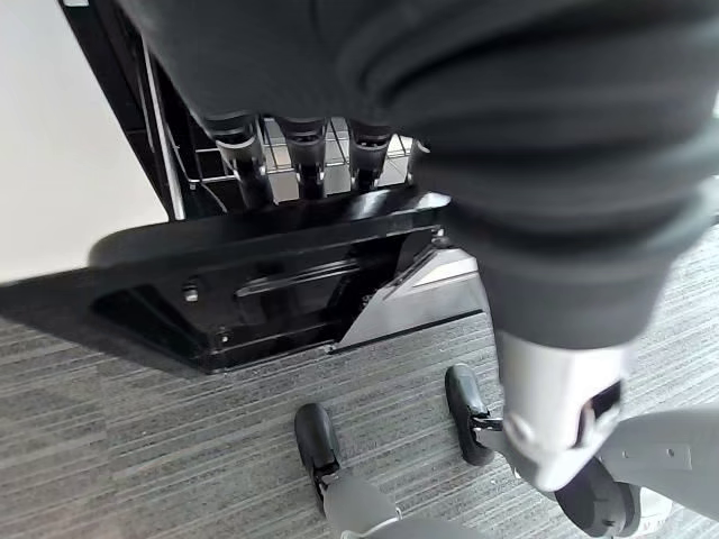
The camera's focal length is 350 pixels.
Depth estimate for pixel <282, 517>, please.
61.9 cm.
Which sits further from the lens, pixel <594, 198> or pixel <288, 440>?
Pixel <288, 440>.
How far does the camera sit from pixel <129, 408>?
62.2 cm.
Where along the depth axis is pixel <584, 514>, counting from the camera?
37.8 cm.
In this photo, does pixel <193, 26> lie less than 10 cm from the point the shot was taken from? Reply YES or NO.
YES.
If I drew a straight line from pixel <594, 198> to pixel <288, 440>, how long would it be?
69.3 cm.
